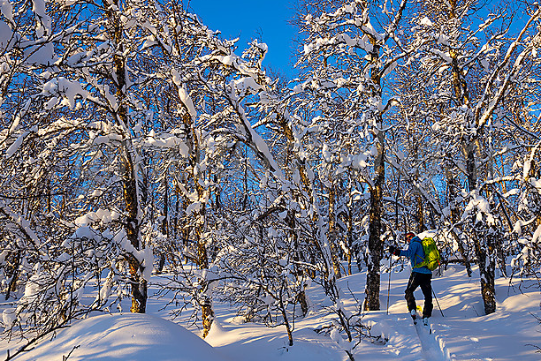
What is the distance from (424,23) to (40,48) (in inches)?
221

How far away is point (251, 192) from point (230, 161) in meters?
1.04

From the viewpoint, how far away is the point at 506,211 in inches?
229

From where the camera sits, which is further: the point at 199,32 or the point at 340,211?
the point at 340,211

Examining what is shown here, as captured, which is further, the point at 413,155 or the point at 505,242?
the point at 413,155

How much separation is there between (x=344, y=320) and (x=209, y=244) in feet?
10.7

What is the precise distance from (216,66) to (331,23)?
2433mm

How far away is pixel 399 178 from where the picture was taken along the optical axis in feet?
31.9

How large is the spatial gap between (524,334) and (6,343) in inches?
318

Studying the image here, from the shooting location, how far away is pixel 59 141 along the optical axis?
6.64 metres

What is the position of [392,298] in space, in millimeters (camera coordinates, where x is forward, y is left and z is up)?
(9794, -3150, -3020)

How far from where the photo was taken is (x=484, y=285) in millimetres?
7253

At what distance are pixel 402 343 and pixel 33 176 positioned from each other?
20.4 ft

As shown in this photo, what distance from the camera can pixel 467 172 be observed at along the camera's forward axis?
6824mm

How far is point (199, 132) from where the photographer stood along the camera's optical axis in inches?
251

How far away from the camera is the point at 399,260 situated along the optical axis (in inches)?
317

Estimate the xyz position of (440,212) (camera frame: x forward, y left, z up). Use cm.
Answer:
(730, -332, -61)

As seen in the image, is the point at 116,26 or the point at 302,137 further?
the point at 302,137

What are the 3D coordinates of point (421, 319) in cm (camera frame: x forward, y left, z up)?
(696, -276, -254)

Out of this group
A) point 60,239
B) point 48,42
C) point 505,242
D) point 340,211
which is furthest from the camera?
point 340,211

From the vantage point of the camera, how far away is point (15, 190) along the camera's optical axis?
319 inches

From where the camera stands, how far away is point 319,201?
25.0ft

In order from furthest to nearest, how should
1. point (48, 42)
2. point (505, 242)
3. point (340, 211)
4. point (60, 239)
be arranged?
point (340, 211) > point (60, 239) > point (505, 242) > point (48, 42)
